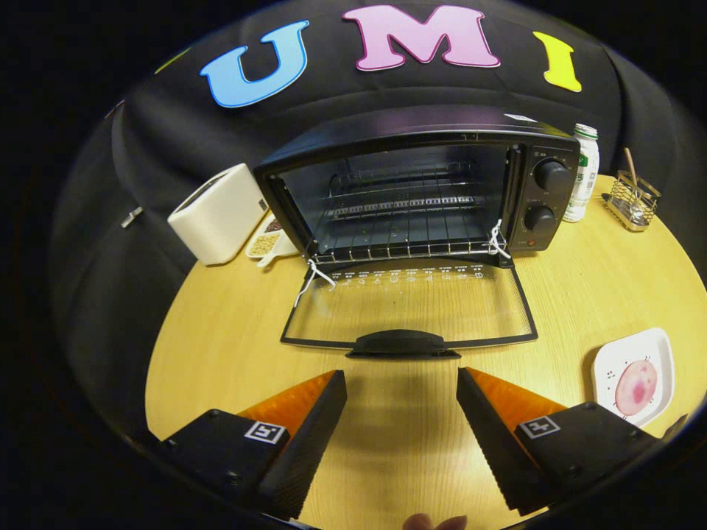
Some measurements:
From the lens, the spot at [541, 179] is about 6.4 inches away.
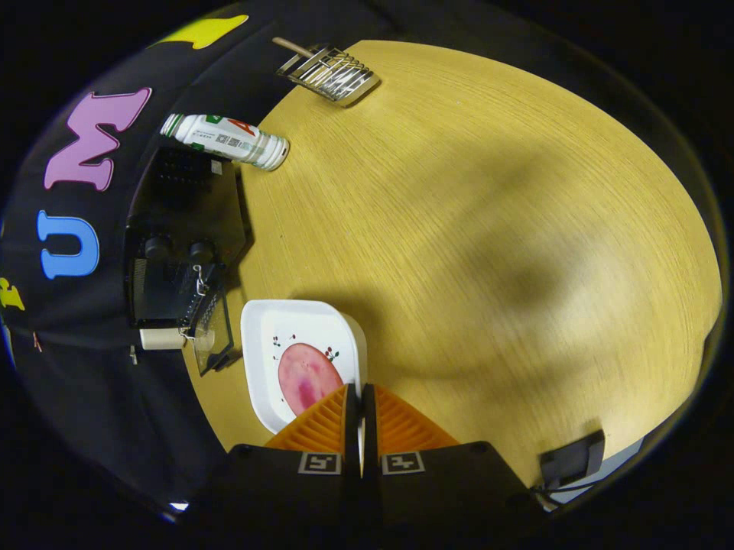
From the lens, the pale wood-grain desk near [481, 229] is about 6.5 inches away.
